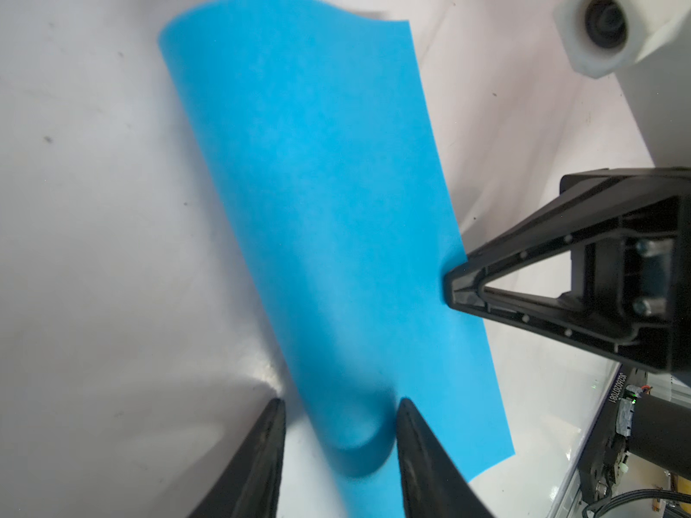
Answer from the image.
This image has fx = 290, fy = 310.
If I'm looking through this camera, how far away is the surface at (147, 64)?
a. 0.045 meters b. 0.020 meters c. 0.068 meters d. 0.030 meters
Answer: c
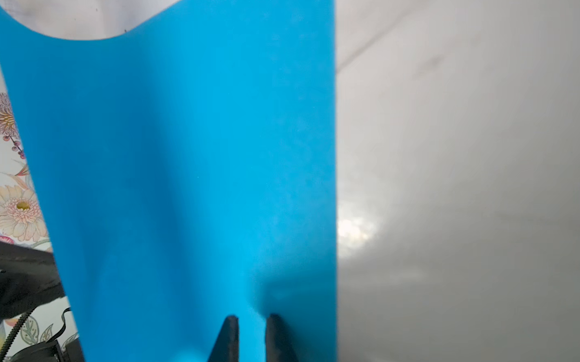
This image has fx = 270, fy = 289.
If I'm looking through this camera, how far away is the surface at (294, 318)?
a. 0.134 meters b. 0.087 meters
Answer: b
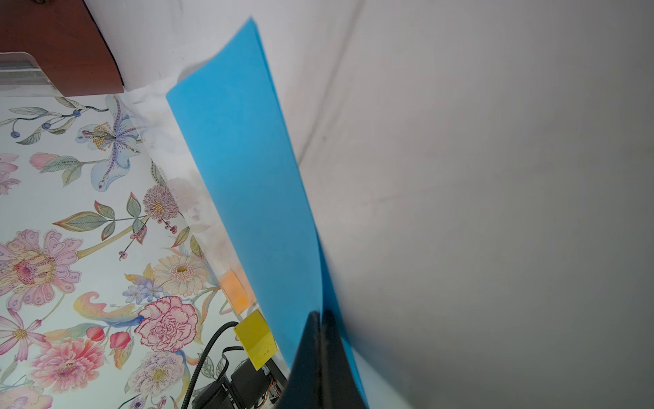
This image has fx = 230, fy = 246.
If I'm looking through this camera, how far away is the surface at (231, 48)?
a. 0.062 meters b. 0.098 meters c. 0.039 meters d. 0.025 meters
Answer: a
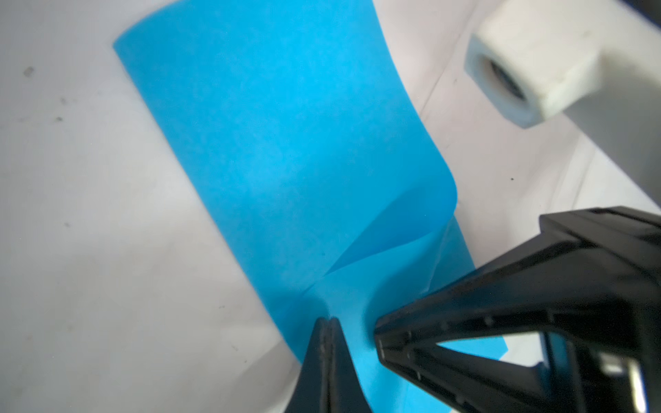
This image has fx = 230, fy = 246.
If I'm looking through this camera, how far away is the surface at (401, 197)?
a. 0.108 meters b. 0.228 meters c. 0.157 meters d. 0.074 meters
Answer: a
